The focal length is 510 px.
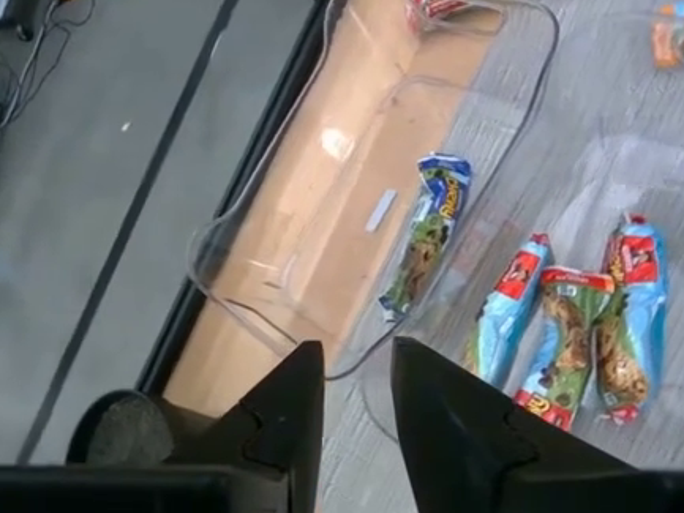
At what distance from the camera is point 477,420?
0.07m

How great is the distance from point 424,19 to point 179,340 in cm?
37.2

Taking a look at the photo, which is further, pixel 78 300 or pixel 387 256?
pixel 78 300

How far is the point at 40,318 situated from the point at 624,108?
2.13 meters

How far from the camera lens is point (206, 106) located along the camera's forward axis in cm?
183.1

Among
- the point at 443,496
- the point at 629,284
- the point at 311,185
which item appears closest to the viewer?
the point at 443,496

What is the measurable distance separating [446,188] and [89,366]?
1721mm

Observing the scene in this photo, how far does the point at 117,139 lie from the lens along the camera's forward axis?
6.644 ft

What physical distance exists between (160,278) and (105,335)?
307 mm

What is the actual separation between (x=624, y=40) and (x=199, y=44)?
6.092 ft

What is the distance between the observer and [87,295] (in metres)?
1.85

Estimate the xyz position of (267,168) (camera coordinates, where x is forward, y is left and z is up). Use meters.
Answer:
(0.503, 0.074, 0.087)

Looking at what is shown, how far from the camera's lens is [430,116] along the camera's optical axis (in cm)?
43.9

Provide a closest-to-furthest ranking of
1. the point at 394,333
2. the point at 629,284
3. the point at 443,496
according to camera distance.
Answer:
the point at 443,496 → the point at 629,284 → the point at 394,333

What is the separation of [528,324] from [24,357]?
83.95 inches

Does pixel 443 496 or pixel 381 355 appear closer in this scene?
pixel 443 496

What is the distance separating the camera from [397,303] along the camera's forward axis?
0.37 meters

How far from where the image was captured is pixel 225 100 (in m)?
1.79

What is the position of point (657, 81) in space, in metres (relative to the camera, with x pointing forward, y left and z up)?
(0.365, -0.212, 0.118)

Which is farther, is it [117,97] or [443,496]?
[117,97]

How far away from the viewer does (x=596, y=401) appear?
1.028ft

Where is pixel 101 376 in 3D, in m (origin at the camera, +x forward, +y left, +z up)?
(1.698, 0.836, -0.417)

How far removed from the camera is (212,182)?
171.6cm
